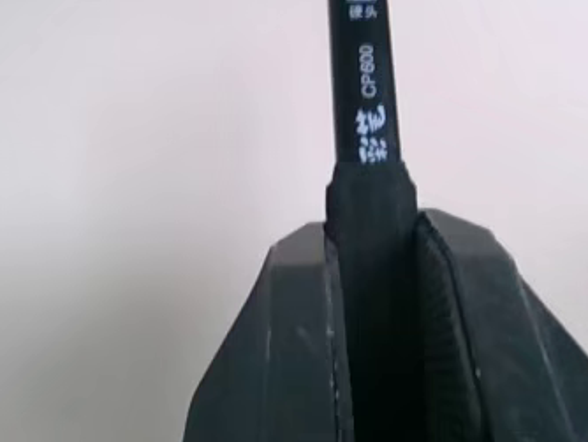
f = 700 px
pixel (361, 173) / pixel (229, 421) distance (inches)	1.7
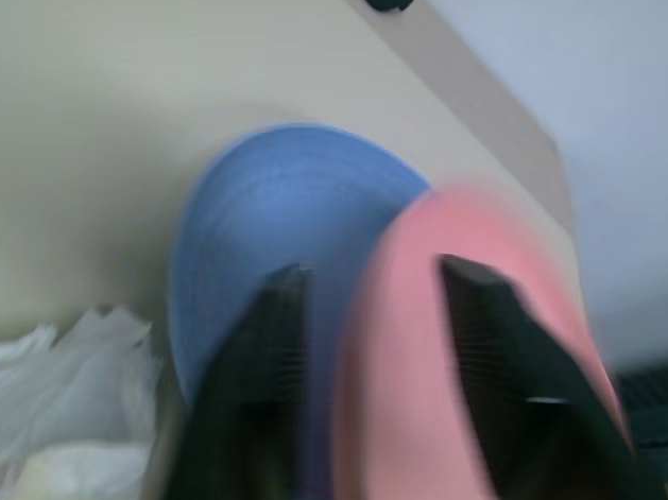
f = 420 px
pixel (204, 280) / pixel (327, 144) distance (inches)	4.1
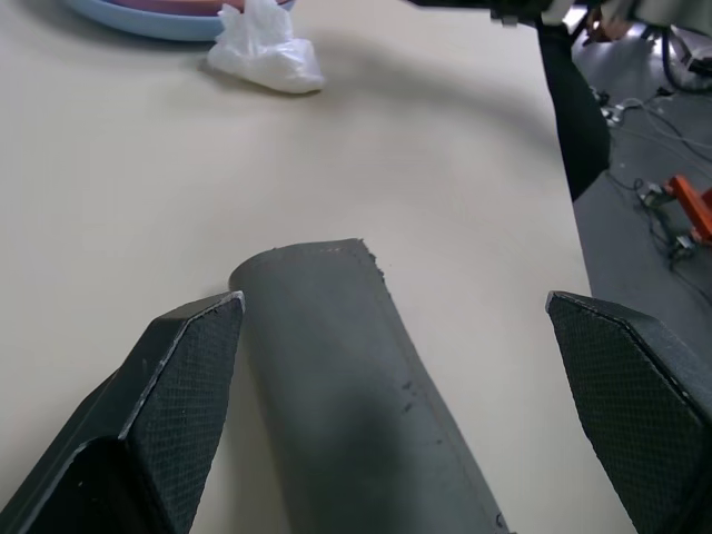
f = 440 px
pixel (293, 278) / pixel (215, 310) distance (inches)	3.0
